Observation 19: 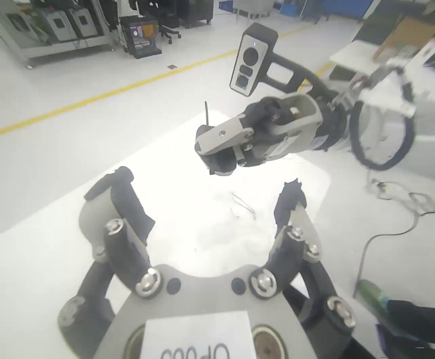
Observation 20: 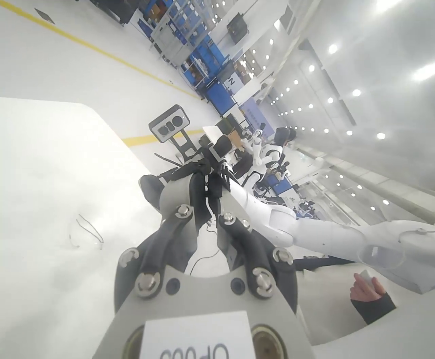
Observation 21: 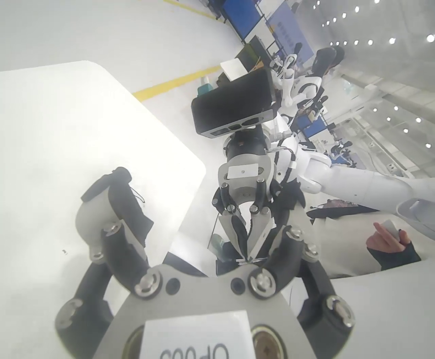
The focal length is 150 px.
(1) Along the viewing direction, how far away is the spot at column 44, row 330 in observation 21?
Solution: The spot at column 44, row 330 in observation 21 has a depth from the camera of 0.9 ft.
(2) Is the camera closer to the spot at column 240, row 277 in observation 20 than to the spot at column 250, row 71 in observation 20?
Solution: yes
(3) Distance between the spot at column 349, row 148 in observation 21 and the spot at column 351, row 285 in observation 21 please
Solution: Taking depth into account, the spot at column 349, row 148 in observation 21 and the spot at column 351, row 285 in observation 21 are 21.3 ft apart.
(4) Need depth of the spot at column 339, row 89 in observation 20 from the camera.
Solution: From where the picture was taken, the spot at column 339, row 89 in observation 20 is about 15.7 ft away.
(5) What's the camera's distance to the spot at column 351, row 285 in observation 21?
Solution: From where the picture was taken, the spot at column 351, row 285 in observation 21 is about 1.0 ft away.
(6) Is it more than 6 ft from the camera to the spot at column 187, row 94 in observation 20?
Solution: yes
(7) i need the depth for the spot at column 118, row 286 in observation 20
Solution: From the lens, the spot at column 118, row 286 in observation 20 is about 0.2 ft away.
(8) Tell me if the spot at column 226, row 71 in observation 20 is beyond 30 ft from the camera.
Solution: no
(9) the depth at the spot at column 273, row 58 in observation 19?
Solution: The range from the camera to the spot at column 273, row 58 in observation 19 is 0.6 ft.
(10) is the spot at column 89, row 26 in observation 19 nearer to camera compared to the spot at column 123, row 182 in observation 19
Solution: no
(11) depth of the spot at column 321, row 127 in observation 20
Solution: The depth of the spot at column 321, row 127 in observation 20 is 20.5 ft.
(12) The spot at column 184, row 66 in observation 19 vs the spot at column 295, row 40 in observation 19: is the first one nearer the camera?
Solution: yes
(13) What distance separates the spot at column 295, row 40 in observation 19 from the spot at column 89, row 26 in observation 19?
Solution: distance from the spot at column 295, row 40 in observation 19 to the spot at column 89, row 26 in observation 19 is roughly 12.8 ft
